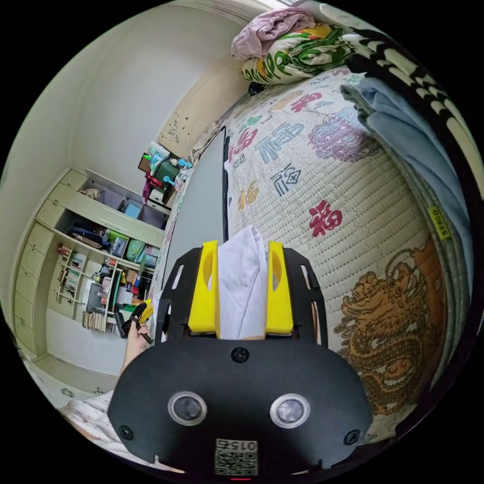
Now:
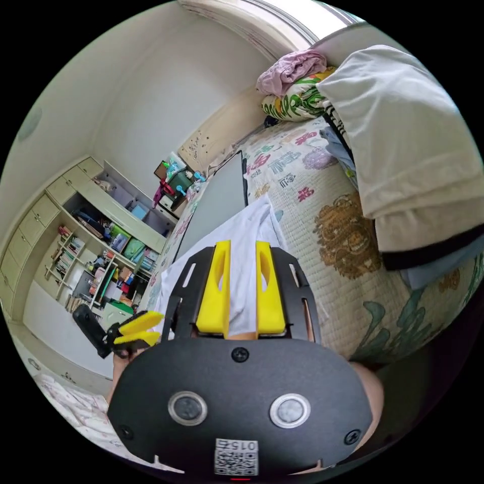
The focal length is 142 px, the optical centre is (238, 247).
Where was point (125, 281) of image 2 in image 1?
[133, 284]
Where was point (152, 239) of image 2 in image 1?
[151, 235]
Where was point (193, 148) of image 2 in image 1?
[173, 133]
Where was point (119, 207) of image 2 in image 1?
[111, 211]
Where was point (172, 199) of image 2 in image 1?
[161, 191]
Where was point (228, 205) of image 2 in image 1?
[205, 218]
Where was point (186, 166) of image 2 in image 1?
[169, 153]
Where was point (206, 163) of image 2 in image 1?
[190, 146]
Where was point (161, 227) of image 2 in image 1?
[159, 220]
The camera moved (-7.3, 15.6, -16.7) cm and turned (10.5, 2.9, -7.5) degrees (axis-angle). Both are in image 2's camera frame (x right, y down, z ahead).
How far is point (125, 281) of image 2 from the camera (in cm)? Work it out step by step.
Same point in image 1: (133, 284)
Lens distortion: too large to triangulate
Depth: about 198.6 cm
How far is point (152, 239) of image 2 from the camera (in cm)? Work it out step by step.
Same point in image 1: (151, 235)
Lens distortion: too large to triangulate
Depth: about 262.5 cm
